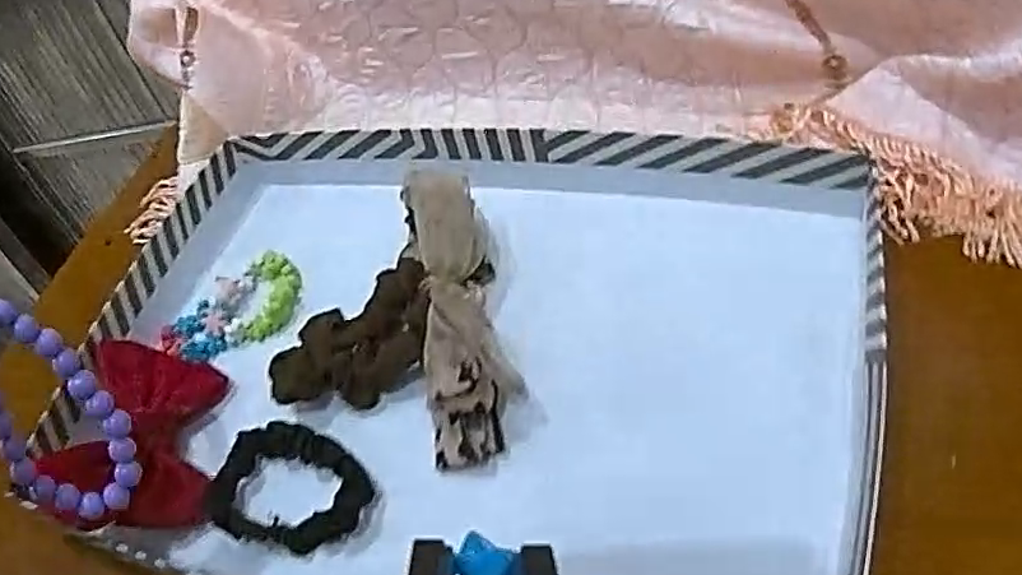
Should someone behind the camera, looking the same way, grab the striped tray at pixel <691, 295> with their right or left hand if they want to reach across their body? Left.
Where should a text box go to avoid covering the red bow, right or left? Right.
